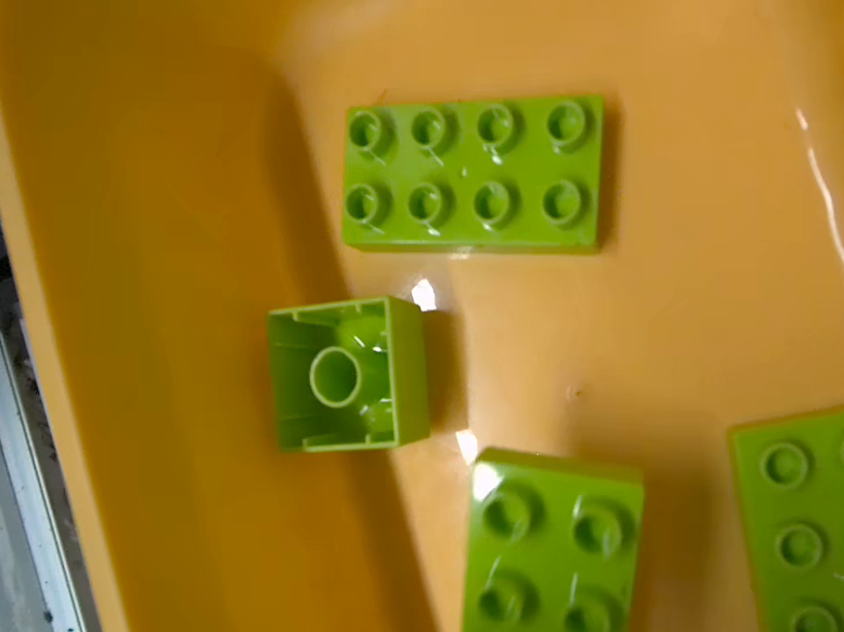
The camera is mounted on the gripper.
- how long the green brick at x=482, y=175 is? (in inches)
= 2.4
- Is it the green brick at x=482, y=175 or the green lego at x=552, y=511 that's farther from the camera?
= green brick
